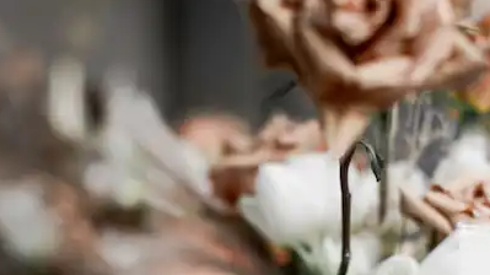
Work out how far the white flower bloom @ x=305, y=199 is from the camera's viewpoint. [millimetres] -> ~835 millimetres.
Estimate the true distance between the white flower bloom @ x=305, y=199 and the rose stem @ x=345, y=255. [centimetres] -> ~4.0 centimetres.
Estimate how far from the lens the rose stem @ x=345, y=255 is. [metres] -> ~0.814 metres.
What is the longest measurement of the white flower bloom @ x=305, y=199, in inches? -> ~2.7 inches.
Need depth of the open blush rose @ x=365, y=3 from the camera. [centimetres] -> ~84.6 centimetres.
